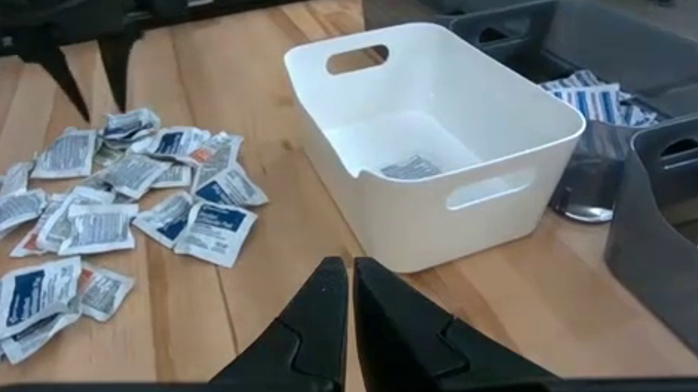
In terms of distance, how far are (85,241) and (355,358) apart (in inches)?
8.15

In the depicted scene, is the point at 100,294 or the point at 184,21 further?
the point at 184,21

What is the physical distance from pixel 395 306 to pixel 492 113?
30.5cm

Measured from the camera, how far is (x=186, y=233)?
331mm

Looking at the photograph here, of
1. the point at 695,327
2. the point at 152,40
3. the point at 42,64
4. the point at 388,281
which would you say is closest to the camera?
the point at 388,281

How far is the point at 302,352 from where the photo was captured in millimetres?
65

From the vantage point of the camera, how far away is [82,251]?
31.9cm

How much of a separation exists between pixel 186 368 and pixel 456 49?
300mm

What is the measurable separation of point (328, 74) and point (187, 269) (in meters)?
0.195

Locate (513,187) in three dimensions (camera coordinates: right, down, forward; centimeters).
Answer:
(9.6, -0.5, 29.4)

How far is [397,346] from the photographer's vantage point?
75mm

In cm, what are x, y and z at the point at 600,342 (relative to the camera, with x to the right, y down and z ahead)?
(13.3, 7.8, 26.5)

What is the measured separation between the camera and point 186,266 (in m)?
0.314

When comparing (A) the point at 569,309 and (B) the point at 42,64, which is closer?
(A) the point at 569,309

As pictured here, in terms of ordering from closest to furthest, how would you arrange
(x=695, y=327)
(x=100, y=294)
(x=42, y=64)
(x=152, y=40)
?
(x=695, y=327), (x=100, y=294), (x=42, y=64), (x=152, y=40)

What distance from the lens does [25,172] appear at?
38.7 cm

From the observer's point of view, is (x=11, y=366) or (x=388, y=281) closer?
(x=388, y=281)

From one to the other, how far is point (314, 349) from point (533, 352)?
0.229 metres

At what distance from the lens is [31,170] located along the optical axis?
393 millimetres

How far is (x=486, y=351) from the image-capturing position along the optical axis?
67mm

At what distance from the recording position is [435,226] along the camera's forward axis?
0.277 m

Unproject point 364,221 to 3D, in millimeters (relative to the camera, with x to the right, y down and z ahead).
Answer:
(9, 16, 294)

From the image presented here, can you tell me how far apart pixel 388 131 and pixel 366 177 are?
0.574 ft
